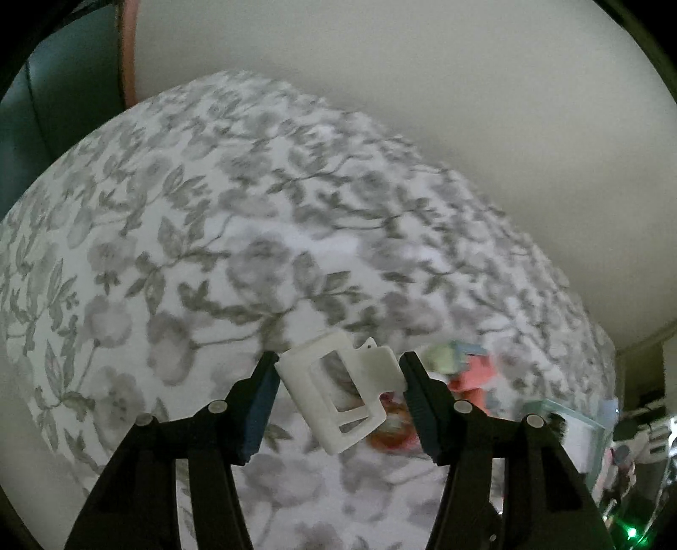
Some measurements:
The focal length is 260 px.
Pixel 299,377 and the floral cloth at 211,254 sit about 177 mm from each other.
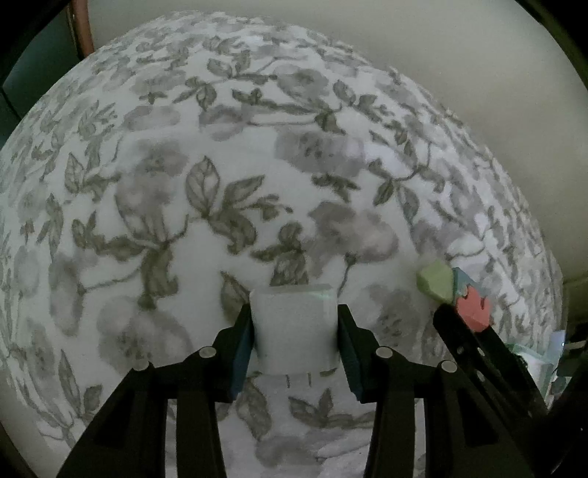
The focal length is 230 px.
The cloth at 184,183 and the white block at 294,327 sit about 120 mm from each other.
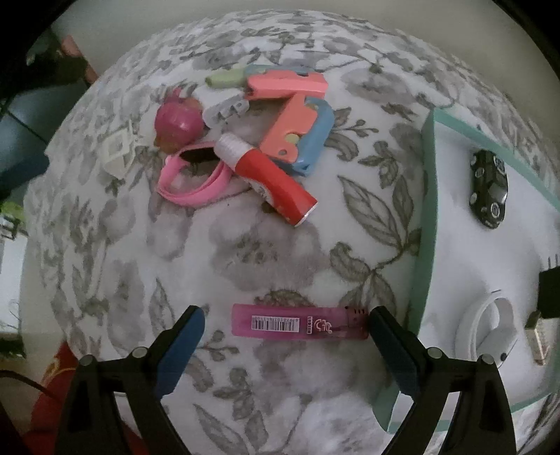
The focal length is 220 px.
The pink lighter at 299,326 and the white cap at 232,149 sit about 109 mm from each other.
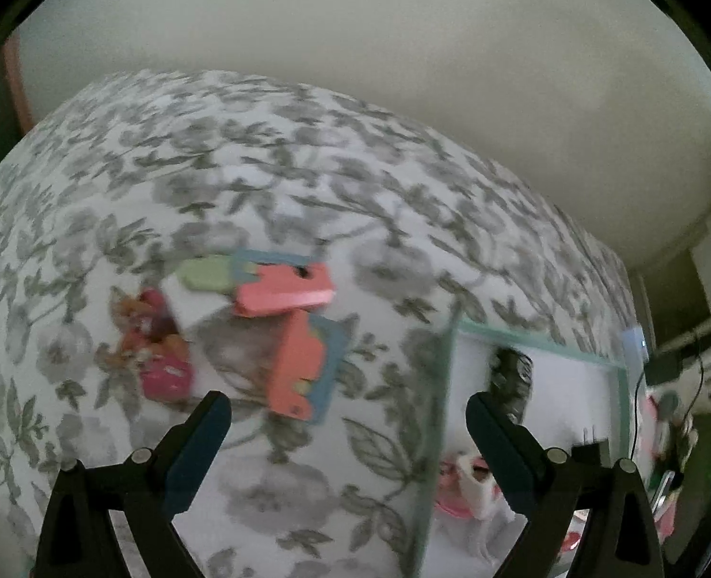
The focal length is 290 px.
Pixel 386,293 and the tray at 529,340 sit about 134 mm from each other.
